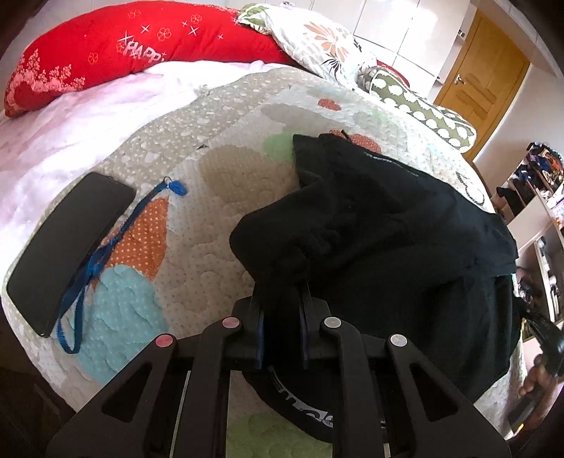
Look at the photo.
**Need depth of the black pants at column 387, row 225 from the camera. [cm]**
17.9

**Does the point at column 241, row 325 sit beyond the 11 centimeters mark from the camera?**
No.

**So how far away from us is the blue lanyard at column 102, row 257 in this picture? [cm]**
12.4

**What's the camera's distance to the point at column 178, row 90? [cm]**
30.8

